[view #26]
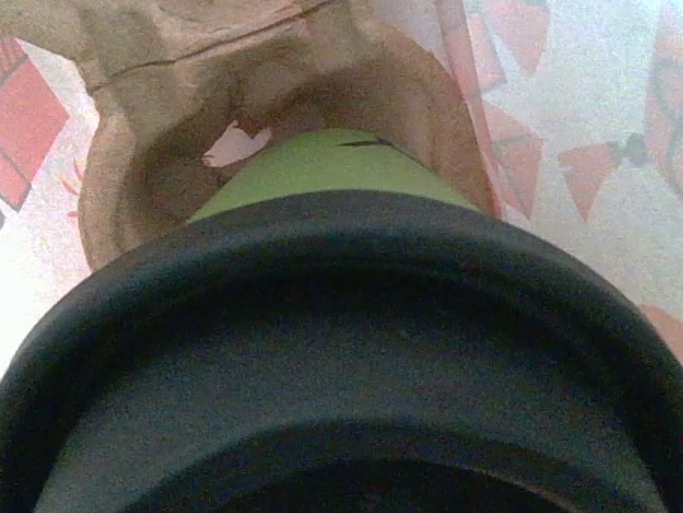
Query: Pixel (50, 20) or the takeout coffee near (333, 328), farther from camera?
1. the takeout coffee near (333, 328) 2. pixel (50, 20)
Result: 2
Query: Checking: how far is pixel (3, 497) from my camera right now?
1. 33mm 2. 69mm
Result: 2
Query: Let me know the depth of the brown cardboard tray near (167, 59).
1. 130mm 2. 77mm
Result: 1
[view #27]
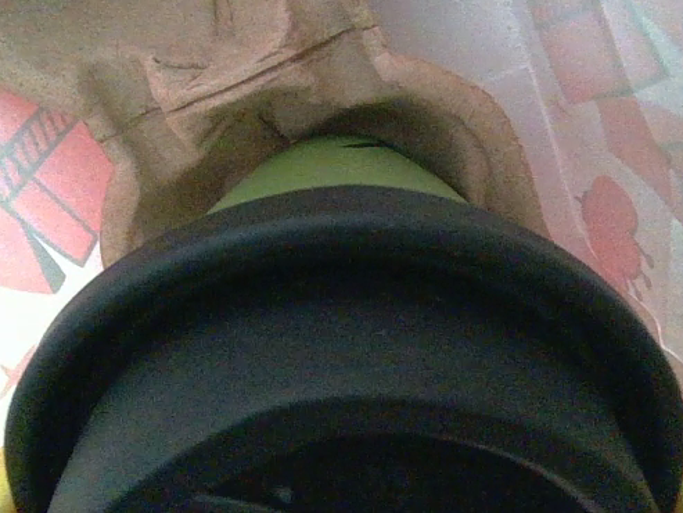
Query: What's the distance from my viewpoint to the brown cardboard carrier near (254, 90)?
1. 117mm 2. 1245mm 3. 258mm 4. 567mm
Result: 1
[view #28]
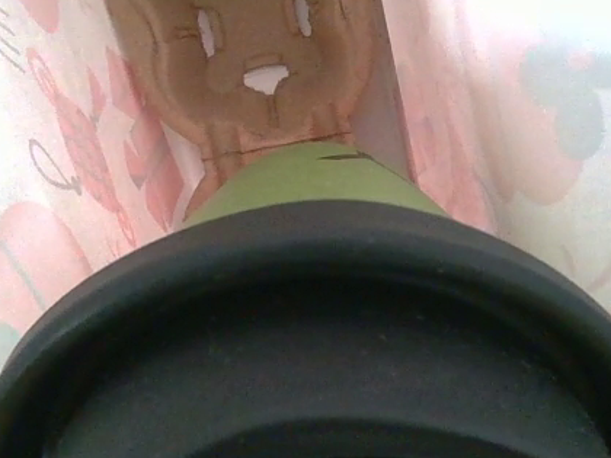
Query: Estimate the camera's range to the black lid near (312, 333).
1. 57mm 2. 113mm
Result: 1
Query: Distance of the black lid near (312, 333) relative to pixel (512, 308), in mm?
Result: 23mm
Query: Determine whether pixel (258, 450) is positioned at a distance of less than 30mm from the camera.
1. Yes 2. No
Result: 2
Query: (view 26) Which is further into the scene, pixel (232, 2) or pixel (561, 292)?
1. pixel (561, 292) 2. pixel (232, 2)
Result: 2
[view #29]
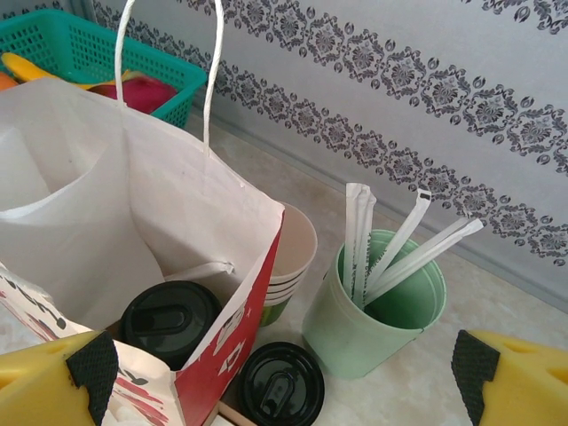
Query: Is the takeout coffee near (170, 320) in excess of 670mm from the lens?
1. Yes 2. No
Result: 2
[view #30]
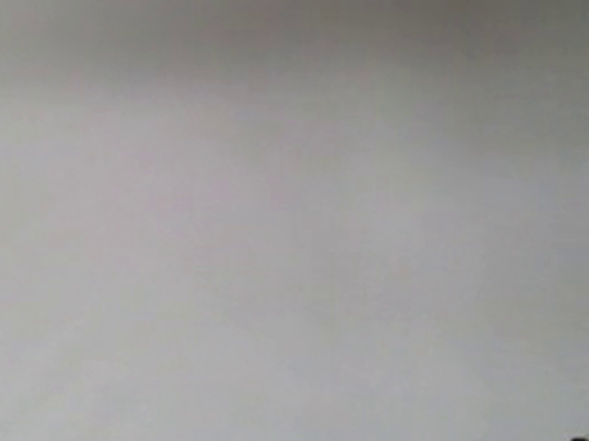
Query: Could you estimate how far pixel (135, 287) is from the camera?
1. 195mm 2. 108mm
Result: 1
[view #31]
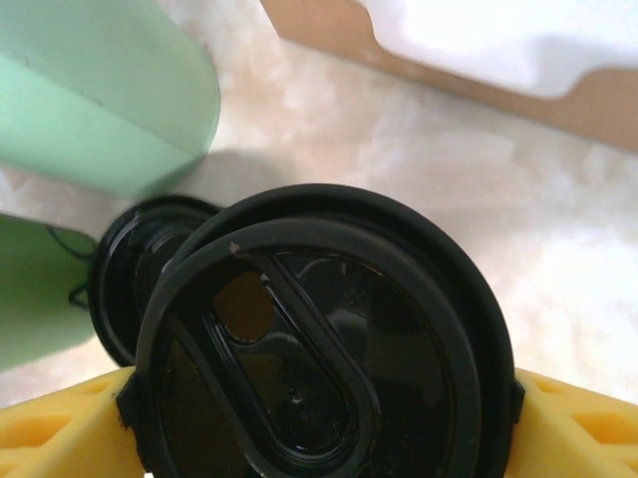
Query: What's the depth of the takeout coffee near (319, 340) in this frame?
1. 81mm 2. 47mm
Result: 1
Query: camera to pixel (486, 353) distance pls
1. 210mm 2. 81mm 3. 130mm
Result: 2
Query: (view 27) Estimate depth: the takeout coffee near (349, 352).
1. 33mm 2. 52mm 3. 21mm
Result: 2
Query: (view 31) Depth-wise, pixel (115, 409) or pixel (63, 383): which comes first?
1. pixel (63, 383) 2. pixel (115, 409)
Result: 2
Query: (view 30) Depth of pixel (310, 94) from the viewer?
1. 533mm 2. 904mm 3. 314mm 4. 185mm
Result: 4
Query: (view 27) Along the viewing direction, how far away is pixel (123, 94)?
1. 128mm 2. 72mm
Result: 1
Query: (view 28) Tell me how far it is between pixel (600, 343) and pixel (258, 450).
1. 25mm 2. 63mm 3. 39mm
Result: 3
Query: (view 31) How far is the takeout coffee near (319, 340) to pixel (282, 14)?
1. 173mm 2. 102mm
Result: 1
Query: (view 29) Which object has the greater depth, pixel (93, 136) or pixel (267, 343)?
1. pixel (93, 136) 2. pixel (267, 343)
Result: 2
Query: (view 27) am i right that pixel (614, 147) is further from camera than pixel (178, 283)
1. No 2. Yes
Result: 2
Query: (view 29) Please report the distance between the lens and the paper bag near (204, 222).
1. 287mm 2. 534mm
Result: 1
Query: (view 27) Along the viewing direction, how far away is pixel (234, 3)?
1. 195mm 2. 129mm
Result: 2
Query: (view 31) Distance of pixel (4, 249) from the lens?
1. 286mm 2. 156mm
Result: 2
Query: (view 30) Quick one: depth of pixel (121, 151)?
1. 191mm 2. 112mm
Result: 1
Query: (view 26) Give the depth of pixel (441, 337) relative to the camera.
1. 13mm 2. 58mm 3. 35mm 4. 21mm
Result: 2
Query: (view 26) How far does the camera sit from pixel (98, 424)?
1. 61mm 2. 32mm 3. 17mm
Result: 1
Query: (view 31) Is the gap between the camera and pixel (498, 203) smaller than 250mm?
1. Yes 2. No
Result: 1
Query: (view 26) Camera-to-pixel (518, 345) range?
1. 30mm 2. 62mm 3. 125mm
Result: 2
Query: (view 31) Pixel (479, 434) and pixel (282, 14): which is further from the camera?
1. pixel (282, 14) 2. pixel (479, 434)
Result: 1
